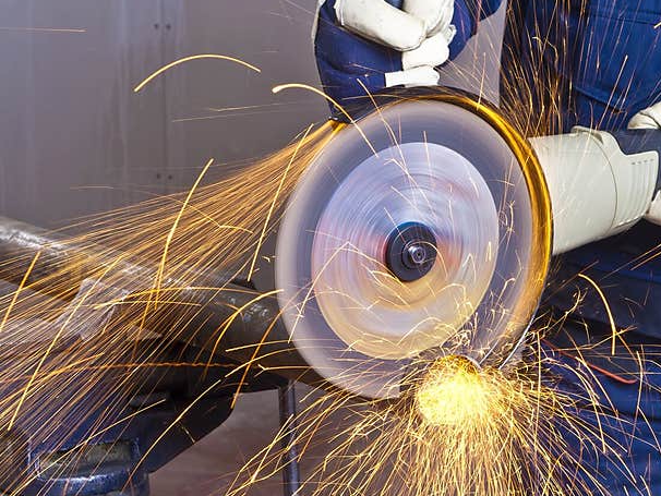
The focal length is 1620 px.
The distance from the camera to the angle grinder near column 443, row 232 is 130 centimeters.
